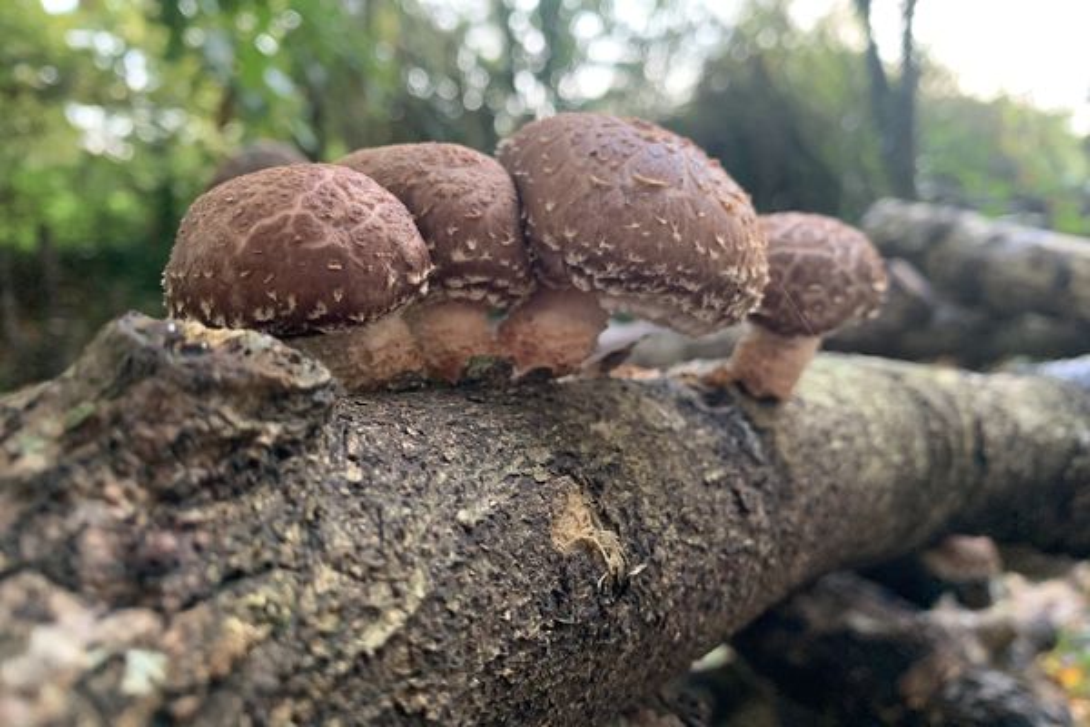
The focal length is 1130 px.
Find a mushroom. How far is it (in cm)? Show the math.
Pixel: (306, 266)
Edge pixels: (182, 224), (416, 298)
Span in the image = √((416 - 182)² + (298 - 224)²) = 245 px
Physical span ≈ 5.1 cm
Depth = focal length · physical span / span in the image = 1130 · 5.1 / 245 = 23.5 cm
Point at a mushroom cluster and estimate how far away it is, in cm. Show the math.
Pixel: (513, 255)
Edge pixels: (175, 255), (878, 260)
Span in the image = √((878 - 175)² + (260 - 255)²) = 703 px
Physical span ≈ 16.7 cm
Depth = focal length · physical span / span in the image = 1130 · 16.7 / 703 = 26.8 cm
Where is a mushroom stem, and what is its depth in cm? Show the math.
Pixel: (366, 353)
Edge pixels: (286, 342), (422, 357)
Span in the image = √((422 - 286)² + (357 - 342)²) = 137 px
Physical span ≈ 3.3 cm
Depth = focal length · physical span / span in the image = 1130 · 3.3 / 137 = 27.2 cm
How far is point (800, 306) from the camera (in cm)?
32.3
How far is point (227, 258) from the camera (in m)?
0.23
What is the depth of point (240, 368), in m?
0.21
